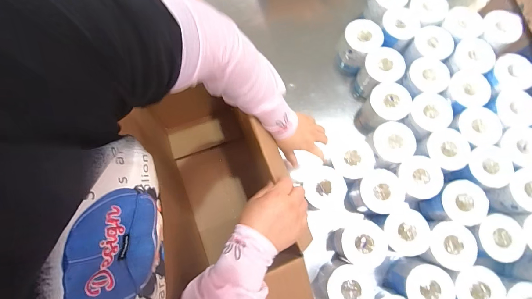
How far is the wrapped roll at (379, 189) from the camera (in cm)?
69.7
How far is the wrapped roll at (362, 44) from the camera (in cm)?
81.0
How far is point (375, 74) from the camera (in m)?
0.730
